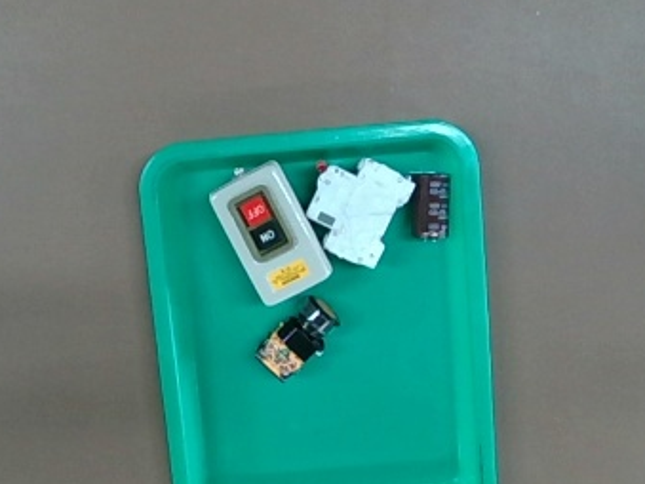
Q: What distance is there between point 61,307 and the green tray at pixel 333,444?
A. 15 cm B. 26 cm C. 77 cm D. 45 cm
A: B.
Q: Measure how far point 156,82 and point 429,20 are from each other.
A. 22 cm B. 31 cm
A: A.
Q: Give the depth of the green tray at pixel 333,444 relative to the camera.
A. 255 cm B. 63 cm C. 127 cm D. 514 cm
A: B.
